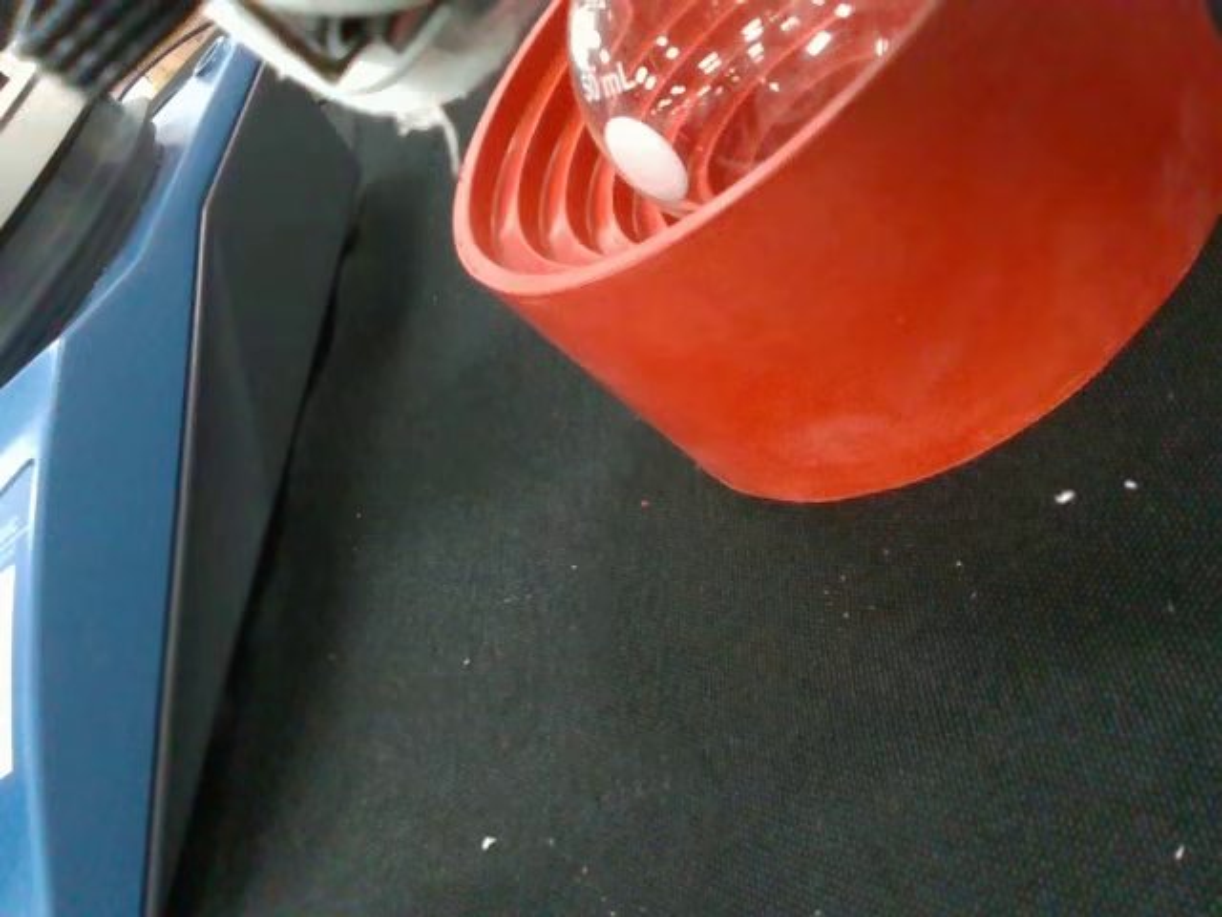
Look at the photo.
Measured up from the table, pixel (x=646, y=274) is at 4.7 cm.
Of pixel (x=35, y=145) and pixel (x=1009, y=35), pixel (x=35, y=145) is higher.
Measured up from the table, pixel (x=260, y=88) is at 4.6 cm.
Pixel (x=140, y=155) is 6.2 cm above the table.
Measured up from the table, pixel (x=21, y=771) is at 3.7 cm.
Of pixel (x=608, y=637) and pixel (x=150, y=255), pixel (x=150, y=255) is higher.
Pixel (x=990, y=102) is 3.8 cm above the table.
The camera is 10.8 cm above the table.
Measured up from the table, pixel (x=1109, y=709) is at 0.0 cm.
